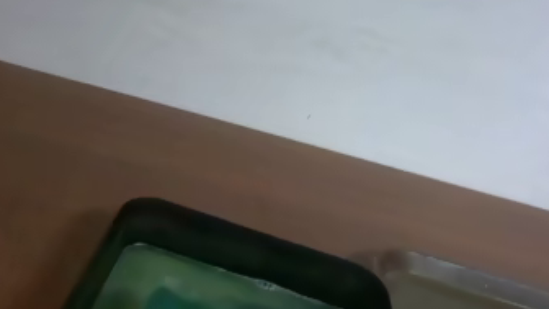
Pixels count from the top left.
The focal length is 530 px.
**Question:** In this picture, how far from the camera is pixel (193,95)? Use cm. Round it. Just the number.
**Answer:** 62

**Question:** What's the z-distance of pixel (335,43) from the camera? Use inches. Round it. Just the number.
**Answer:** 24

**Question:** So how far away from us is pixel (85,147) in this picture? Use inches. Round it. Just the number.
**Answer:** 19

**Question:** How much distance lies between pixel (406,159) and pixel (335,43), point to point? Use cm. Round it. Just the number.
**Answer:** 17

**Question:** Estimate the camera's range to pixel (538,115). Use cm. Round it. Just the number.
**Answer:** 65

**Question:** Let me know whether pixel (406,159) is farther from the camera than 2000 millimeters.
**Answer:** No

